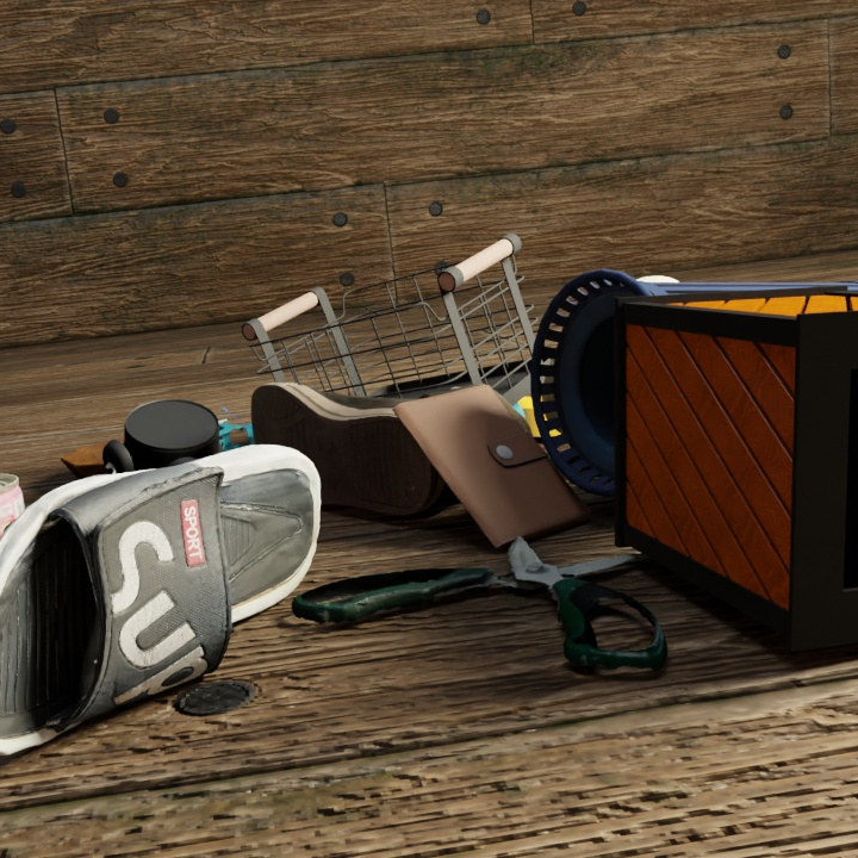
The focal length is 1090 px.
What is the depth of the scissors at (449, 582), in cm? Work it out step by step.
Edges: (292, 599), (666, 660)
Physical size across the line of sight ≈ 19.5 cm
Size in pixels = √((666 − 292)² + (660 − 599)²) = 379 px
Distance = focal length × physical size / size in pixels = 1090 × 19.5 / 379 = 56.1 cm
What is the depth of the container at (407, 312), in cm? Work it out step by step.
Edges: (261, 374), (525, 302)
Physical size across the line of sight ≈ 24.1 cm
Size in pixels = √((525 − 261)² + (374 − 302)²) = 274 px
Distance = focal length × physical size / size in pixels = 1090 × 24.1 / 274 = 95.9 cm
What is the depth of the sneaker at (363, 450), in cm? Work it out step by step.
Edges: (255, 441), (438, 471)
Physical size across the line of sight ≈ 14.2 cm
Size in pixels = √((438 − 255)² + (471 − 441)²) = 185 px
Distance = focal length × physical size / size in pixels = 1090 × 14.2 / 185 = 83.7 cm
